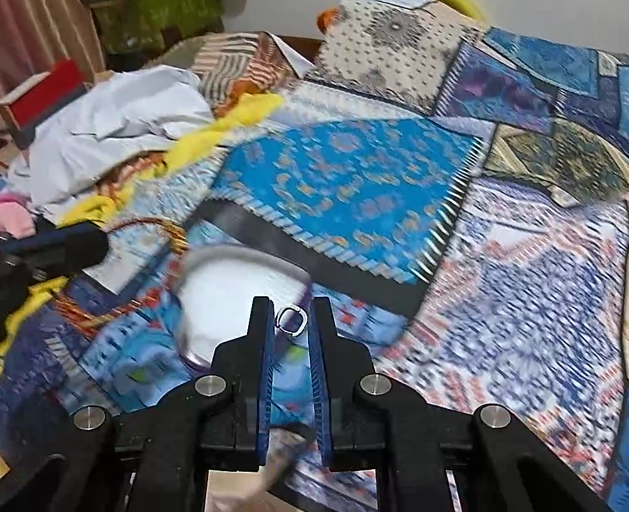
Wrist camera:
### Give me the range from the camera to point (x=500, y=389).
19.3 centimetres

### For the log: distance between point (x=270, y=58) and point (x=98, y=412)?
105.8 centimetres

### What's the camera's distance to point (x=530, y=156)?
40.2 centimetres

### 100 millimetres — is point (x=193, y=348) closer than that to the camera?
No

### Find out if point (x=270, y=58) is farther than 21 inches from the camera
Yes

